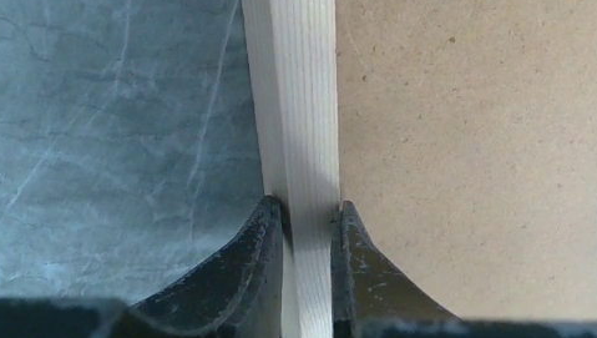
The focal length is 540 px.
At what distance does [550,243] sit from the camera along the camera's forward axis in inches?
8.79

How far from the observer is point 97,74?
4.72 inches

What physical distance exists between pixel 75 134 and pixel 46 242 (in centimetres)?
3.1

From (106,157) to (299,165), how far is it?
46 mm

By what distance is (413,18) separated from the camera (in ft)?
0.44

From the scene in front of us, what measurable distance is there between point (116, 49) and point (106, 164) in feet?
0.10

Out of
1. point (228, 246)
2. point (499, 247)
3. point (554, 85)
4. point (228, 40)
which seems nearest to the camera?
point (228, 246)

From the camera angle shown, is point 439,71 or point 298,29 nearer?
point 298,29

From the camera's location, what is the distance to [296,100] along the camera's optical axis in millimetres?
123

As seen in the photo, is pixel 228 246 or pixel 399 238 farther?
pixel 399 238

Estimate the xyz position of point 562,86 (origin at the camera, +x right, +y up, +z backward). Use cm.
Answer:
(8.8, 2.7, -17.1)

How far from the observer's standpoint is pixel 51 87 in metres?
0.12

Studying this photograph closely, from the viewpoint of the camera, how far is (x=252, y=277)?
0.09 metres

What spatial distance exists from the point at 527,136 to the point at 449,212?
0.122 ft

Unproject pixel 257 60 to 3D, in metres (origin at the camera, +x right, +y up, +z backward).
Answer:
(-0.009, 0.026, -0.127)

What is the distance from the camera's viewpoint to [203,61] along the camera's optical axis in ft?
0.42

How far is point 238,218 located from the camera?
0.519 feet

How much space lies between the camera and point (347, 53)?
0.13 metres

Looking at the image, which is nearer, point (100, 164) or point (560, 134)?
point (100, 164)

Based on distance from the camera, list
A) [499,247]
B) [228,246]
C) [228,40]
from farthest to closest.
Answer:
[499,247] > [228,40] > [228,246]

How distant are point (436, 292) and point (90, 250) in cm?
12.8

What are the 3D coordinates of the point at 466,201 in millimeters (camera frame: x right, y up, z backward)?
(59, -11, -183)

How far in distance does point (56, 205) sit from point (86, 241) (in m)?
0.01
